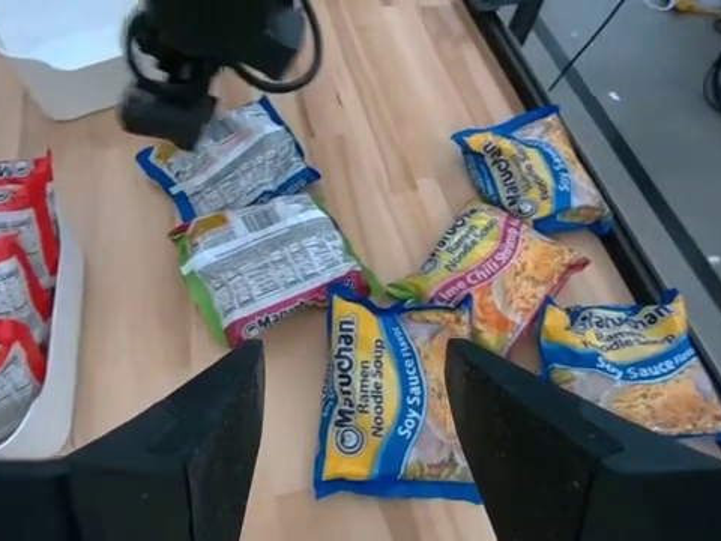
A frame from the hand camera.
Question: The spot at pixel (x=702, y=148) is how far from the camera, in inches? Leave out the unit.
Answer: 75.3

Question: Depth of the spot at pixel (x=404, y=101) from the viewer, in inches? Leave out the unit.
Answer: 21.4

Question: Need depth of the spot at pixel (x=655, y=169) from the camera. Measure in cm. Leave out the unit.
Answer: 182.5

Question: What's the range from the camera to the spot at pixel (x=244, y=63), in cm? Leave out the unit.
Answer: 27.8

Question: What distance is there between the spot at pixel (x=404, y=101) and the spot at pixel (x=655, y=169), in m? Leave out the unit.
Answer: 1.631

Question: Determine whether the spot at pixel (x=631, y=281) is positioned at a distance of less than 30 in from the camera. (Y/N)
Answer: Y

